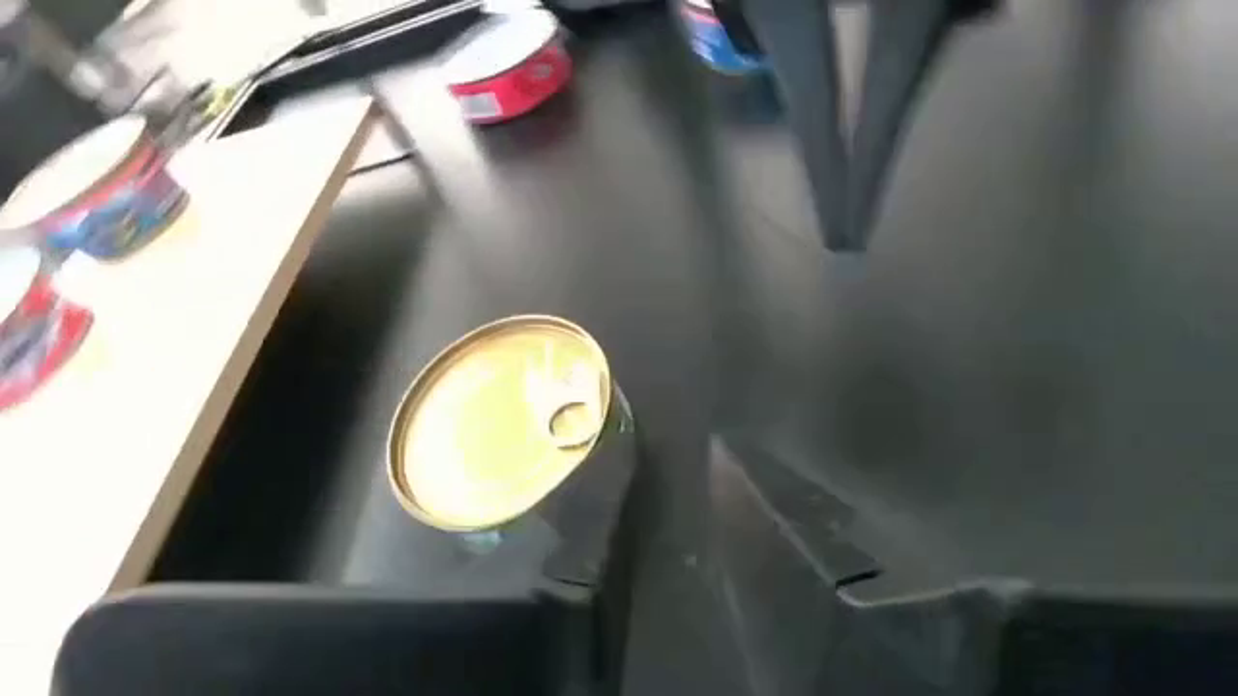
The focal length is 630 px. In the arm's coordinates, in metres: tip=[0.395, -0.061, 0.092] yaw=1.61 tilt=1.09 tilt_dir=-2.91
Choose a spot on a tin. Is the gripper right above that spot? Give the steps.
Tin: at (501, 420)
Going straight down, the gripper lands at: (772, 628)
Offset right in the image ≈ -0.077 m
Offset up in the image ≈ 0.065 m
Image right, in the arm's axes = (cos(yaw), sin(yaw)) = (cos(1.61), sin(1.61)) = (-0.039, 0.999)
Image up, in the arm's axes = (-sin(yaw), cos(yaw)) = (-0.999, -0.039)
Move = offset right · image right + offset up · image up = -0.077 · (-0.039, 0.999) + 0.065 · (-0.999, -0.039) = (-0.062, -0.079) m
Goal = tip + move = (0.395, -0.061) + (-0.062, -0.079) = (0.333, -0.140) m
Distance to move = √((-0.062)² + (-0.079)²) = 0.100 m
Lined up (within 0.02 m)? 0.100 ≥ 0.02, so no
